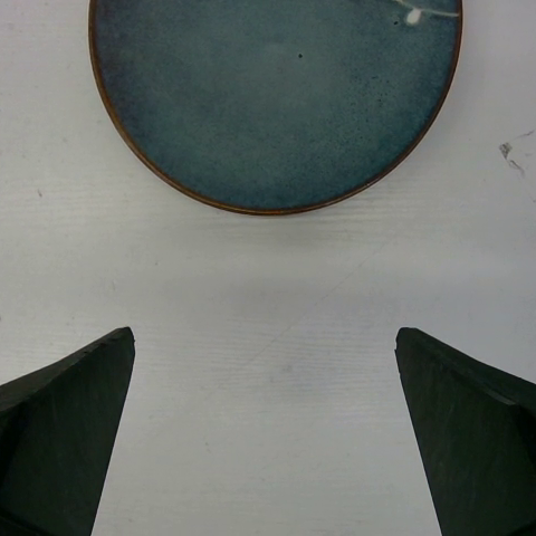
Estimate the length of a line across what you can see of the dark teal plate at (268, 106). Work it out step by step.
Actual size ~ 19.6 cm
Edge pixels: (107, 107), (439, 107)
Size in pixels = 439 - 107 = 332 px
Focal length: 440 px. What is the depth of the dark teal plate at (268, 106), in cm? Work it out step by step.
Distance = focal length * actual size / size in pixels = 440 * 19.6 / 332 = 26.0 cm
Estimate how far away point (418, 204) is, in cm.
29.0
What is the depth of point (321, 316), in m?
0.30
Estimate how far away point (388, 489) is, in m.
0.31
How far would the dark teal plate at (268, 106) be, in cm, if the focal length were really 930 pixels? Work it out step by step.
Distance = focal length * actual size / size in pixels = 930 * 19.6 / 332 = 54.9 cm
